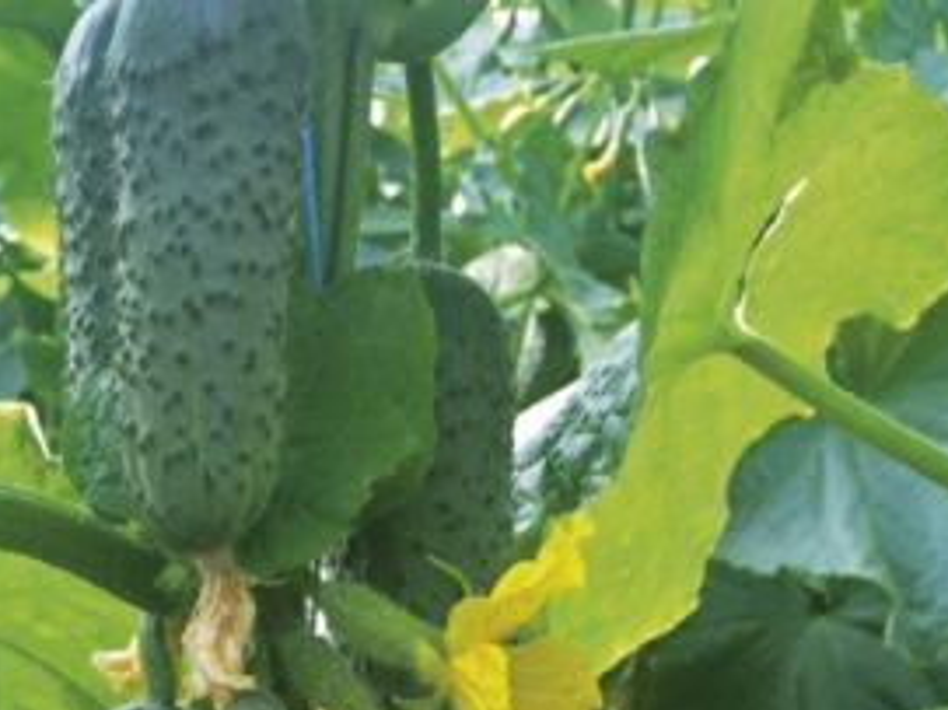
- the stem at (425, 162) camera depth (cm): 73
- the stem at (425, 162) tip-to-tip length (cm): 4
